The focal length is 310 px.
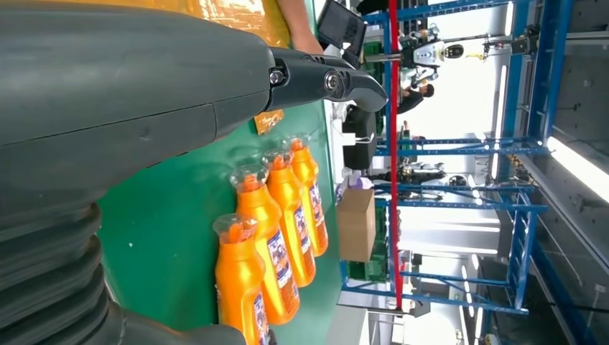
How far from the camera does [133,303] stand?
0.32 meters

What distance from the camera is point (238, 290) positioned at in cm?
41.9

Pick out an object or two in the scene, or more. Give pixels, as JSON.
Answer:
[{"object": "bottles", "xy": [269, 237]}]
